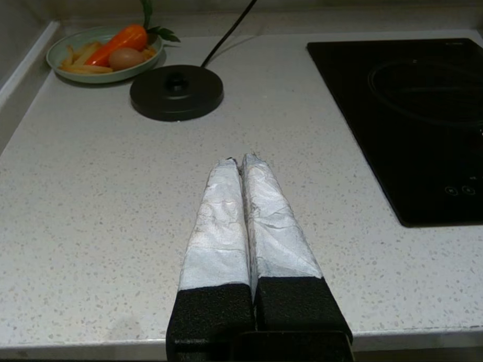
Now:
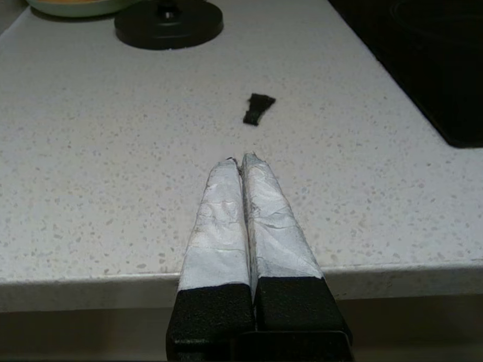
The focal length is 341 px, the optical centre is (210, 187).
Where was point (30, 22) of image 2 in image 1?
[55, 87]
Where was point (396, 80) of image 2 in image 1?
[366, 157]
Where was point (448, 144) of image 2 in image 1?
[400, 223]
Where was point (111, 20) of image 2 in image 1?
[126, 87]
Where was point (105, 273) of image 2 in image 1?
[137, 338]
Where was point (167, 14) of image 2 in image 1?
[176, 87]
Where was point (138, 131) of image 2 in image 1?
[155, 208]
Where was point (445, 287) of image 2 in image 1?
[388, 345]
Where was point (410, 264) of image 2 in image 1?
[359, 332]
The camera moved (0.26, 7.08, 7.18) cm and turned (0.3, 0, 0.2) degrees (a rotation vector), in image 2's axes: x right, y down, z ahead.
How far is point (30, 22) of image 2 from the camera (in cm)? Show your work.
In image 1: (55, 87)
Lens distortion: small
Corrected for the turn = (55, 87) rotated by (-0.3, 0, -0.2) degrees = (55, 89)
Parallax in y = 89 - 22 = 67 px
Pixels from centre = 89 - 187 = -98 px
Depth = (focal length * move down - pixels from centre * move ahead) / parallax = (341 * 7.08 - (-98) * 7.18) / 67 = (2414.28 - (-703.64)) / 67 = 3117.92 / 67 = 46.5 cm
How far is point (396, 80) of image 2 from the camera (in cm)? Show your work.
In image 1: (366, 157)
Lens distortion: small
Corrected for the turn = (366, 157) rotated by (-0.3, 0, -0.2) degrees = (366, 158)
Parallax in y = 158 - 80 = 78 px
Pixels from centre = 158 - 187 = -29 px
Depth = (focal length * move down - pixels from centre * move ahead) / parallax = (341 * 7.08 - (-29) * 7.18) / 78 = (2414.28 - (-208.22)) / 78 = 2622.5 / 78 = 33.6 cm
